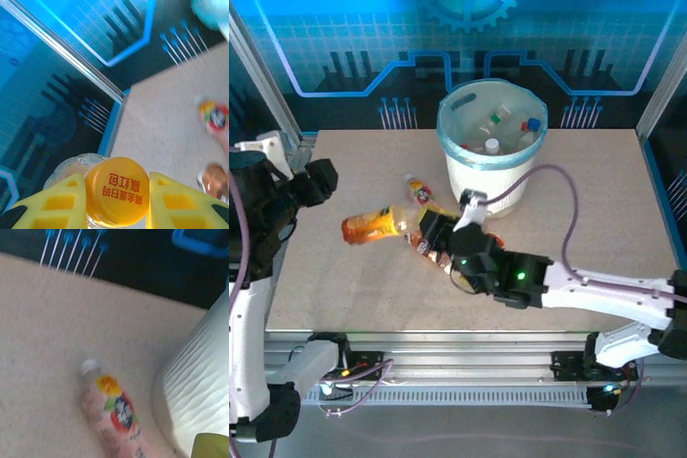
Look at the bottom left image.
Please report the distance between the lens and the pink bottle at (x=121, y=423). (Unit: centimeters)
Depth: 49.9 centimeters.
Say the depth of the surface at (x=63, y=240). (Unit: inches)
Its depth is about 25.7 inches.
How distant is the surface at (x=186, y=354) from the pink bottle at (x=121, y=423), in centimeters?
13.5 centimeters or so.
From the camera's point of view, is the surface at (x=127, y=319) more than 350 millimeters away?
yes
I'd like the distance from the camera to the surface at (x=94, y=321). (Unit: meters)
About 0.666 meters from the camera.
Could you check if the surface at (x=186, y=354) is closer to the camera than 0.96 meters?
yes
